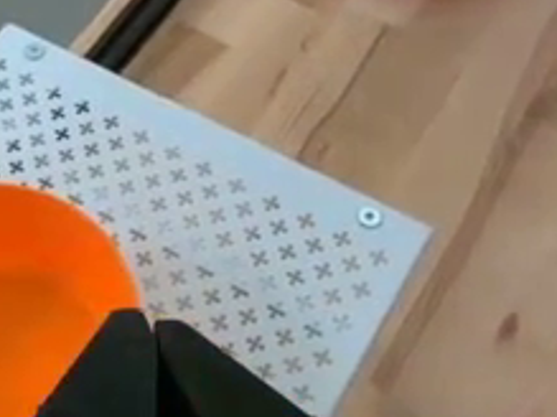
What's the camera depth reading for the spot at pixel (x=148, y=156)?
Seen from the camera, the spot at pixel (x=148, y=156) lies at a depth of 35.7 cm.
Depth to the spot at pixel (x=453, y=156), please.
Looking through the camera, the spot at pixel (x=453, y=156) is about 52.9 cm away.
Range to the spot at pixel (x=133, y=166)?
As far as I can tell, the spot at pixel (x=133, y=166) is 35.5 cm from the camera.
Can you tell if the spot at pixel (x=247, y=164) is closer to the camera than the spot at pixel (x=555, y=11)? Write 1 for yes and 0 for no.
1
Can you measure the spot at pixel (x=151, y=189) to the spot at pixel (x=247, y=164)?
The distance separating the spot at pixel (x=151, y=189) and the spot at pixel (x=247, y=164) is roughly 4.3 cm.
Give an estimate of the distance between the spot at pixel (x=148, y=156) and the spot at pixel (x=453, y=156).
The 3D distance between the spot at pixel (x=148, y=156) and the spot at pixel (x=453, y=156) comes to 23.3 cm.
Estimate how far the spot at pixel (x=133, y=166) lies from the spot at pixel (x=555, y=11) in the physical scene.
The distance from the spot at pixel (x=555, y=11) to the spot at pixel (x=133, y=166) is 34.6 cm.
